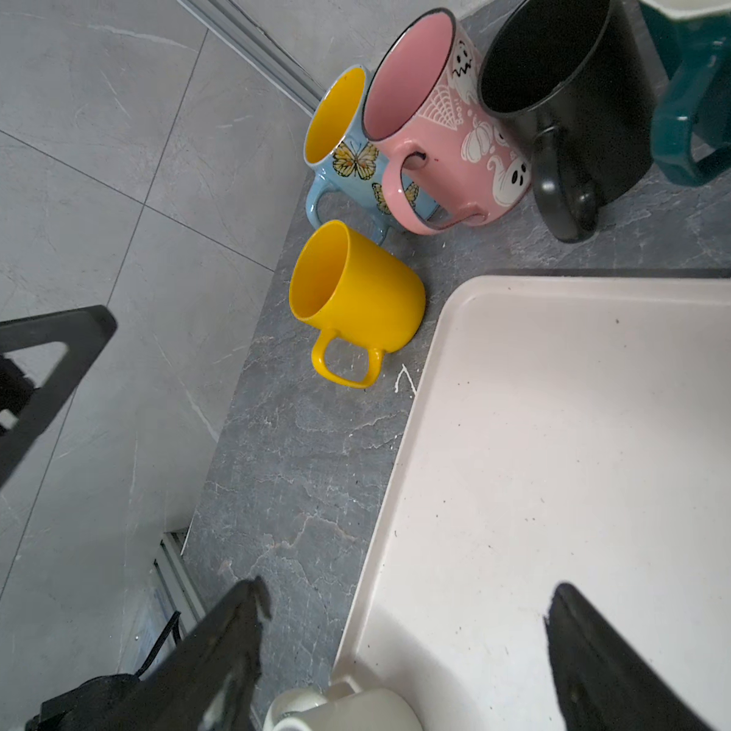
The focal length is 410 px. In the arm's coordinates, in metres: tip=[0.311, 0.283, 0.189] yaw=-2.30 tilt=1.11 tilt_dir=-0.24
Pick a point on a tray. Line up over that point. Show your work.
Tray: pixel (712, 450)
Spot straight below the gripper: (631, 585)
Offset right in the image ≈ 0.051 m
Offset up in the image ≈ 0.057 m
Image right, in the arm's axes = (cos(yaw), sin(yaw)) = (cos(-2.30), sin(-2.30)) = (-0.666, -0.746)
Image up, in the arm's axes = (-sin(yaw), cos(yaw)) = (0.746, -0.666)
Move = offset right × image right + offset up × image up = 0.051 × (-0.666, -0.746) + 0.057 × (0.746, -0.666) = (0.009, -0.076) m
Goal = tip + move = (0.311, 0.283) + (0.009, -0.076) = (0.320, 0.207) m
Length of the move = √(0.009² + (-0.076)²) = 0.077 m
Lined up already (within 0.02 m)? 0.077 ≥ 0.02, so no
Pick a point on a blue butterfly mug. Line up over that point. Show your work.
Blue butterfly mug: pixel (342, 156)
Spot straight below the gripper: (631, 585)
Offset right in the image ≈ -0.119 m
Offset up in the image ≈ 0.294 m
Image right, in the arm's axes = (cos(yaw), sin(yaw)) = (cos(-2.30), sin(-2.30)) = (-0.666, -0.746)
Image up, in the arm's axes = (-sin(yaw), cos(yaw)) = (0.746, -0.666)
Move = offset right × image right + offset up × image up = -0.119 × (-0.666, -0.746) + 0.294 × (0.746, -0.666) = (0.299, -0.107) m
Goal = tip + move = (0.311, 0.283) + (0.299, -0.107) = (0.610, 0.176) m
Length of the move = √(0.299² + (-0.107)²) = 0.318 m
Lined up already (within 0.02 m)? 0.318 ≥ 0.02, so no
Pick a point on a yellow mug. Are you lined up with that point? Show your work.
Yellow mug: pixel (354, 293)
Spot straight below the gripper: (631, 585)
Offset right in the image ≈ -0.128 m
Offset up in the image ≈ 0.187 m
Image right, in the arm's axes = (cos(yaw), sin(yaw)) = (cos(-2.30), sin(-2.30)) = (-0.666, -0.746)
Image up, in the arm's axes = (-sin(yaw), cos(yaw)) = (0.746, -0.666)
Move = offset right × image right + offset up × image up = -0.128 × (-0.666, -0.746) + 0.187 × (0.746, -0.666) = (0.225, -0.029) m
Goal = tip + move = (0.311, 0.283) + (0.225, -0.029) = (0.536, 0.254) m
Length of the move = √(0.225² + (-0.029)²) = 0.227 m
Lined up (within 0.02 m)? 0.227 ≥ 0.02, so no
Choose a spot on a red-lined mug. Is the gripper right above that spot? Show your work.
Red-lined mug: pixel (427, 123)
Spot straight below the gripper: (631, 585)
Offset right in the image ≈ -0.031 m
Offset up in the image ≈ 0.246 m
Image right, in the arm's axes = (cos(yaw), sin(yaw)) = (cos(-2.30), sin(-2.30)) = (-0.666, -0.746)
Image up, in the arm's axes = (-sin(yaw), cos(yaw)) = (0.746, -0.666)
Move = offset right × image right + offset up × image up = -0.031 × (-0.666, -0.746) + 0.246 × (0.746, -0.666) = (0.204, -0.141) m
Goal = tip + move = (0.311, 0.283) + (0.204, -0.141) = (0.515, 0.142) m
Length of the move = √(0.204² + (-0.141)²) = 0.248 m
Lined up (within 0.02 m)? 0.248 ≥ 0.02, so no
